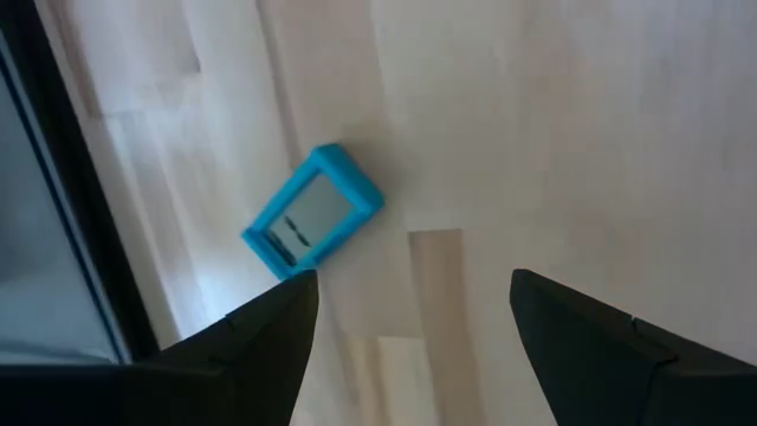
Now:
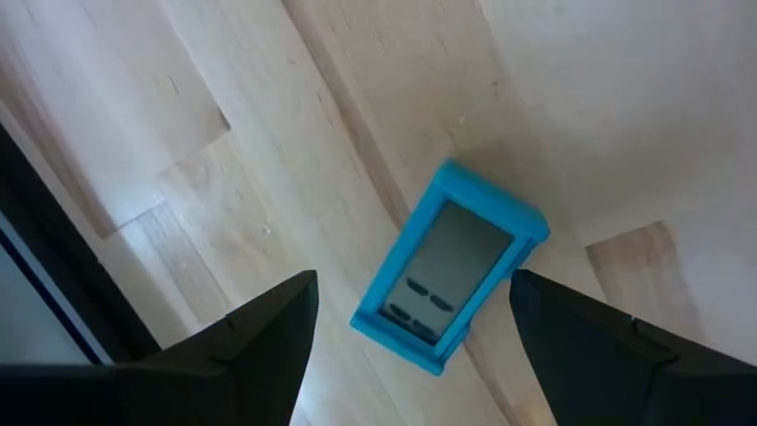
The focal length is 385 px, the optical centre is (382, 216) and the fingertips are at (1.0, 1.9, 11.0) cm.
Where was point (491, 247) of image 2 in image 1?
[340, 211]
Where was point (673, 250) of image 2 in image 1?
[462, 253]
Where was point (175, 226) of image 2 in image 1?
[146, 132]
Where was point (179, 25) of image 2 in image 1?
out of view
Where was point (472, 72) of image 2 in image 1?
[363, 90]
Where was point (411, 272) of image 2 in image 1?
[288, 212]
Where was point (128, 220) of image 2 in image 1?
[113, 112]
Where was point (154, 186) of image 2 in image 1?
[138, 94]
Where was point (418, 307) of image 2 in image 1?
[288, 237]
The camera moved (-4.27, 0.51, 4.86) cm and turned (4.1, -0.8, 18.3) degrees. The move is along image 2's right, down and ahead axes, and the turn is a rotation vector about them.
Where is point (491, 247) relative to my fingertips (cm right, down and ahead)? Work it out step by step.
Same point in image 1: (340, 211)
Lens distortion: small
Without the rotation = (340, 211) rotated by (-4.1, 0.8, -18.3) degrees = (350, 251)
Parallax in x = 350 - 491 = -141 px
Pixels from centre = 350 - 382 = -32 px
Depth = (focal length × move right - pixels from centre × move ahead) / parallax = (385 × (-4.27) - (-32) × 4.86) / (-141) = (-1643.95 - (-155.52)) / (-141) = -1488.43 / (-141) = 10.6 cm
Right of the camera = (x - centre x) × depth / focal length = (491 - 382) × 10.6 / 385 = 3.0 cm
Down from the camera = (y - centre y) × depth / focal length = (247 - 216) × 10.6 / 385 = 0.9 cm
From the fingertips = (right, down, depth) - fingertips = (3.0, 0.9, 10.6) - (1.0, 1.9, 11.0) = (2.0, -1.0, -0.4) cm
Between the fingers? maybe
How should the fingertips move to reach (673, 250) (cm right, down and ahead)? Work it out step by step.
Same point in image 1: (462, 253)
Lens distortion: small
Without the rotation = (462, 253) rotated by (-4.1, 0.8, -18.3) degrees = (480, 252)
Parallax in x = 480 - 673 = -193 px
Pixels from centre = 480 - 382 = 98 px
Depth = (focal length × move right - pixels from centre × move ahead) / parallax = (385 × (-4.27) - 98 × 4.86) / (-193) = (-1643.95 - 476.28) / (-193) = -2120.23 / (-193) = 11.0 cm
Right of the camera ≈ 8.5 cm
Down from the camera ≈ 1.0 cm
From the fingertips = (right, down, depth) - fingertips = (8.5, 1.0, 11.0) - (1.0, 1.9, 11.0) = (7.5, -0.9, 0.0) cm
Between the fingers? no
